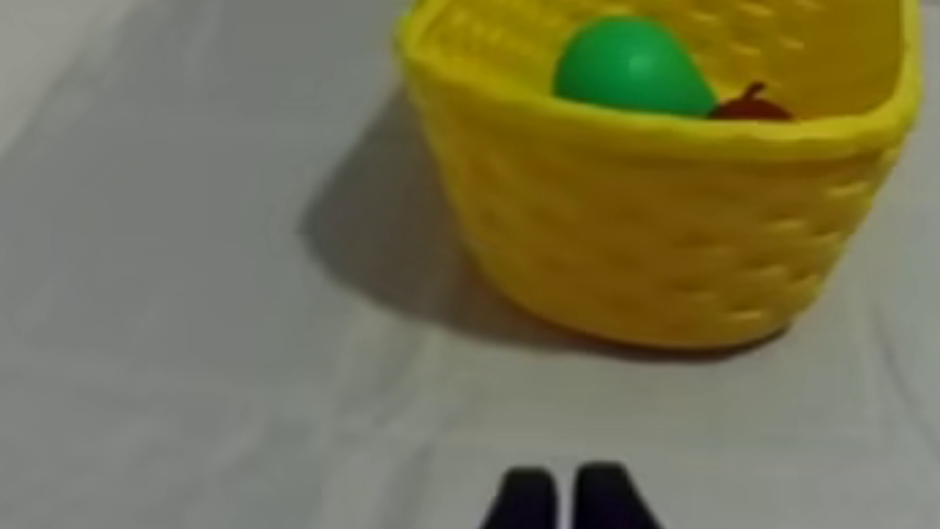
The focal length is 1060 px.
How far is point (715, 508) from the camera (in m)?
0.337
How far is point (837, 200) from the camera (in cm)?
34.1
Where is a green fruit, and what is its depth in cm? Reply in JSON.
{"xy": [628, 66], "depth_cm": 42.7}
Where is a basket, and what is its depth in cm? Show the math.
Location: (660, 216)
Endpoints: (415, 113), (919, 113)
Span in the image = 919 - 415 = 504 px
True span ~ 17.0 cm
Distance from the camera = focal length * true span / span in the image = 1060 * 17.0 / 504 = 35.8 cm
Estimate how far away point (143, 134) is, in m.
0.515
